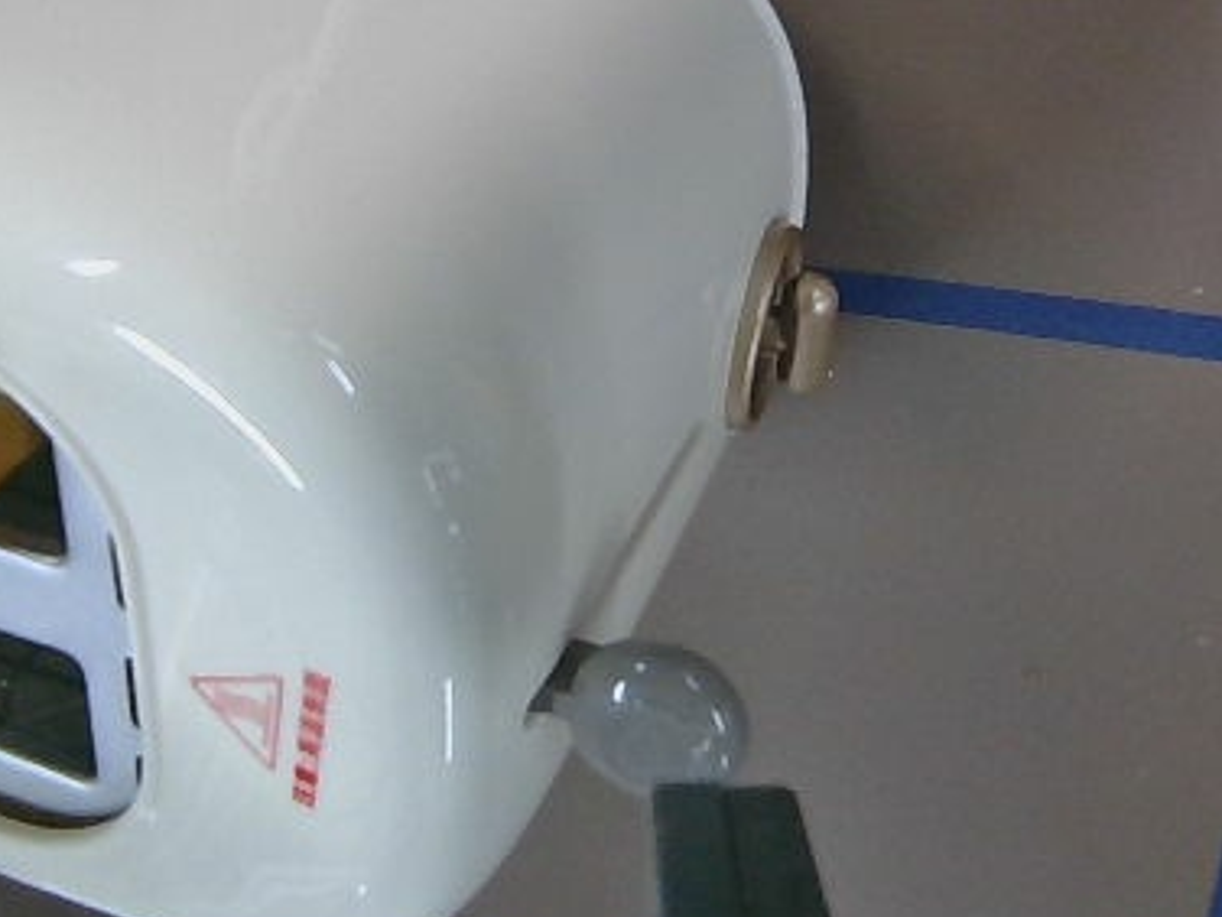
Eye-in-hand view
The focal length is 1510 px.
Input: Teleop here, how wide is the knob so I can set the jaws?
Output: Probably around 26 mm.
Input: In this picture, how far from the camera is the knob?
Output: Roughly 192 mm.
